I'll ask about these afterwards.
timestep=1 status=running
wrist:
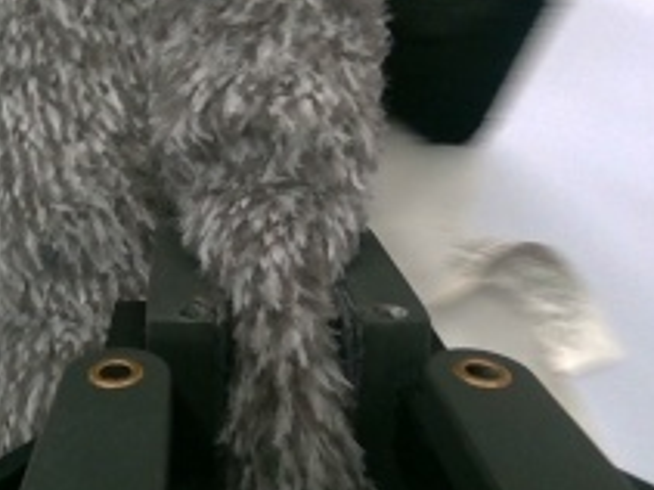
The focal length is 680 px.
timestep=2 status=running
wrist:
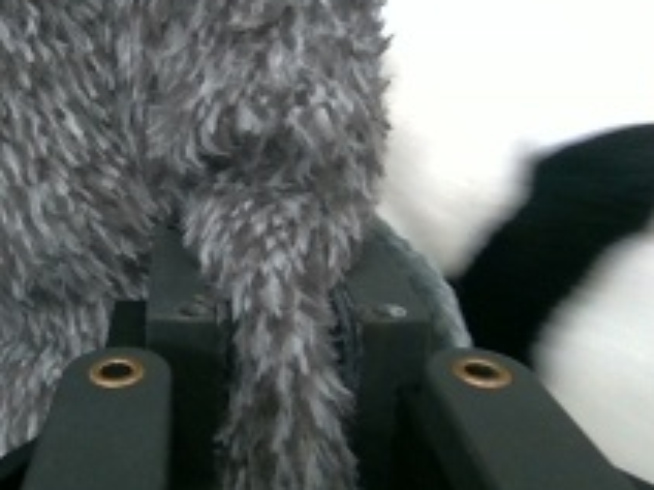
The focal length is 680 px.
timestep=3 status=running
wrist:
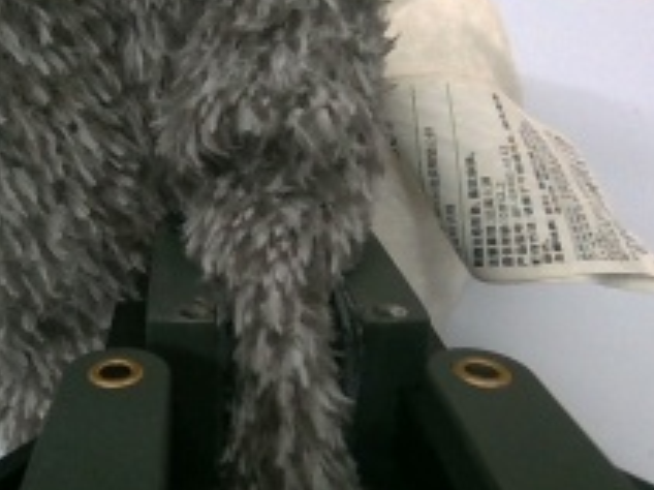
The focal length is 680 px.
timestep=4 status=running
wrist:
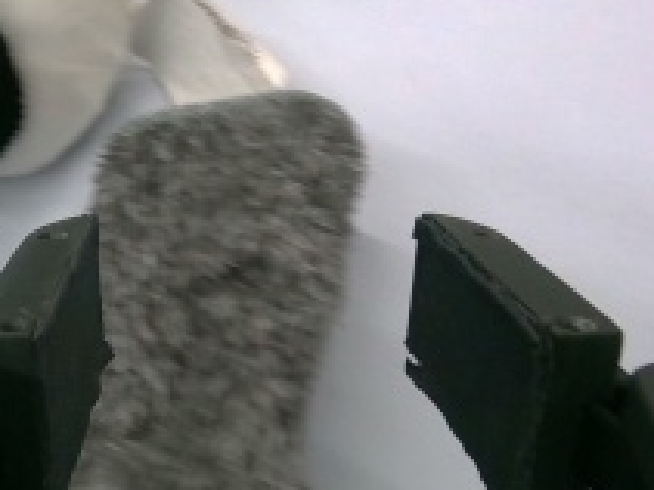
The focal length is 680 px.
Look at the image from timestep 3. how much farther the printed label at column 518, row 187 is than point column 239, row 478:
62 mm
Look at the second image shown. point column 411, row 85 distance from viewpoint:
294 mm
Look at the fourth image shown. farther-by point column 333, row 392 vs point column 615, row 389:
99 mm
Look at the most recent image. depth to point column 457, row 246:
96 mm
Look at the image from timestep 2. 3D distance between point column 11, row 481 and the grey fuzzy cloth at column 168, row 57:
58 mm
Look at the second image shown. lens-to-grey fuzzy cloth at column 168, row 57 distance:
91 mm
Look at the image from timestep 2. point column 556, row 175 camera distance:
258 mm
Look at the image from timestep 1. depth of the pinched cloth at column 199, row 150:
91 mm
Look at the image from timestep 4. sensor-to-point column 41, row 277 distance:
78 mm
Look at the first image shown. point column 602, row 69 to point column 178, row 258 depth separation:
138 mm
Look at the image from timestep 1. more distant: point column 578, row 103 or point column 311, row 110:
Point column 578, row 103
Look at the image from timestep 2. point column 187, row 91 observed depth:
90 mm
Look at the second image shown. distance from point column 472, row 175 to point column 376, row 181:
176 mm
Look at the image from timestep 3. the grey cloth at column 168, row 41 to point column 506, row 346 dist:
159 mm
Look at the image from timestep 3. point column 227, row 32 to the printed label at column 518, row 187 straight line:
77 mm
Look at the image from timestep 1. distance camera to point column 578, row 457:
64 mm
